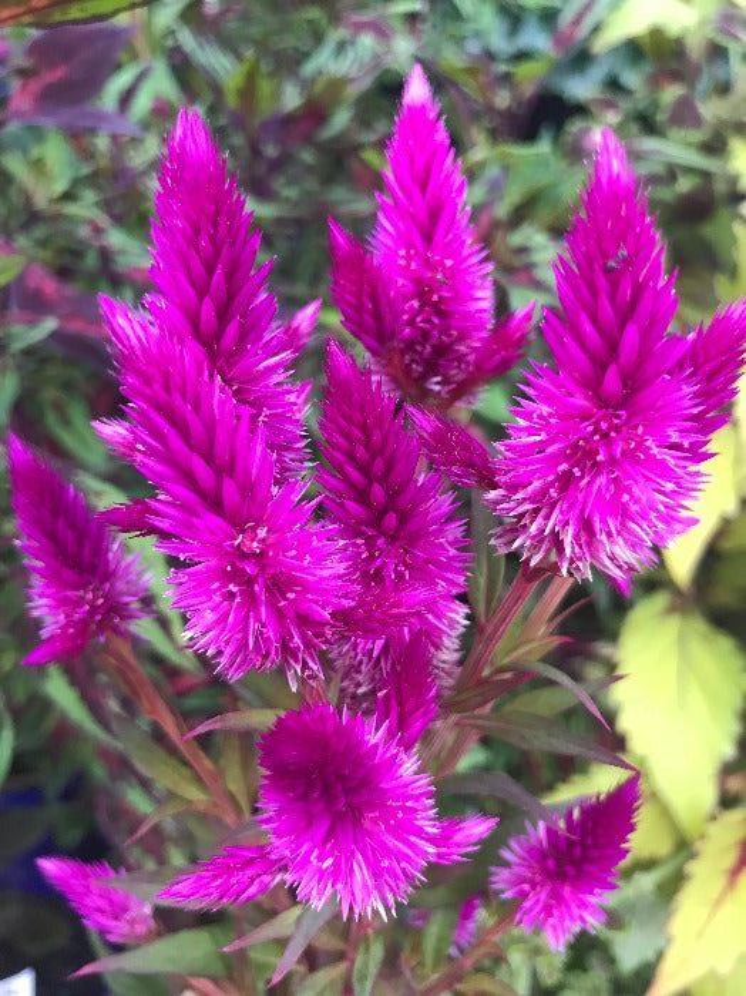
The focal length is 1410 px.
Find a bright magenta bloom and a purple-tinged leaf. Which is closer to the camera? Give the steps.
Bright magenta bloom: at (221, 509), depth: about 24.0 cm
Purple-tinged leaf: at (541, 737), depth: about 30.4 cm
Depths: 24.0 < 30.4
Closer to the camera: bright magenta bloom
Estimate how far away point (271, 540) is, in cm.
24.1
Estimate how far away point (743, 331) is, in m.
0.26
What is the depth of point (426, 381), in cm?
29.7
